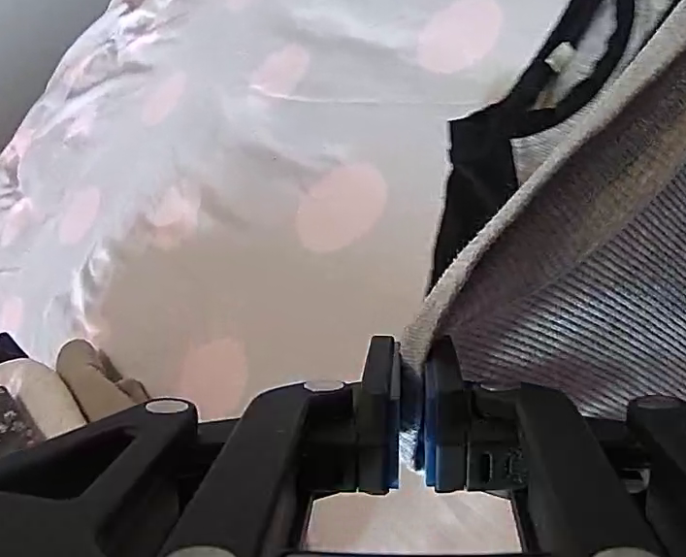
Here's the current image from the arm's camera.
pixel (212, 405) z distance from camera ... 479 millimetres
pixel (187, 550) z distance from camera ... 68 millimetres
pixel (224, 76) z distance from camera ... 666 millimetres
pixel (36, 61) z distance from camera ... 1668 millimetres
